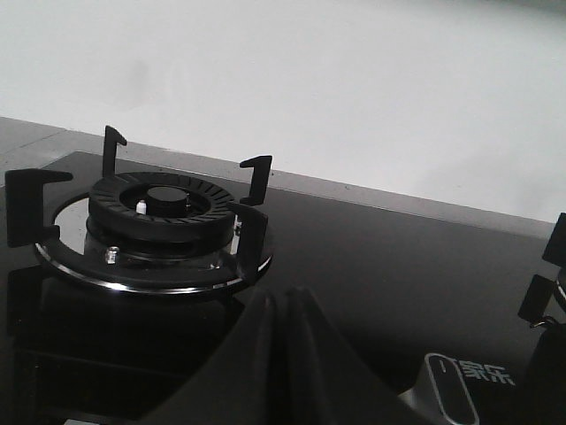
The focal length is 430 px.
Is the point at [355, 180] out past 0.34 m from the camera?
Yes.
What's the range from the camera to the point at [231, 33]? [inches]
21.6 in.
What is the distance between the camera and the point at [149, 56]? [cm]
55.8 cm.
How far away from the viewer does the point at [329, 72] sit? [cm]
56.3 cm.
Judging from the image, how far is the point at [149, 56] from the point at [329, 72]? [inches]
9.1 in.
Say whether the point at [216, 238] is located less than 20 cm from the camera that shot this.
No.
